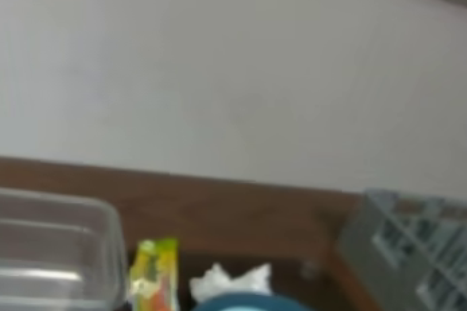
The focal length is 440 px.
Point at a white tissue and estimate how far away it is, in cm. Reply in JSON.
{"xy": [216, 283], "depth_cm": 48.2}
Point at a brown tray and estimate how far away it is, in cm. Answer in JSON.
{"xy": [299, 283], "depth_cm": 56.1}
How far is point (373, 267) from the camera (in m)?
0.585
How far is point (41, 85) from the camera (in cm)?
58.6
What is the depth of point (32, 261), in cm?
44.5
